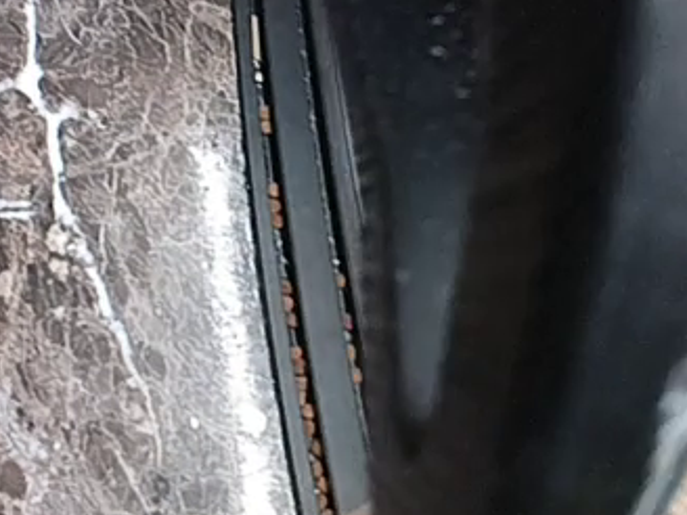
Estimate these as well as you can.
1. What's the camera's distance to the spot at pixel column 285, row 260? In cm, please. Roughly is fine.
37 centimetres
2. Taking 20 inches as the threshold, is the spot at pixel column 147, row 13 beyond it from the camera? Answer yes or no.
no
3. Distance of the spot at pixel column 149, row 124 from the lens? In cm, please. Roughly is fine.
35 centimetres
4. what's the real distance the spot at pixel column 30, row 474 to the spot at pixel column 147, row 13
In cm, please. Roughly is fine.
24 centimetres
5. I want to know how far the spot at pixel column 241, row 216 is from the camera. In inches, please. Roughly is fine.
14 inches
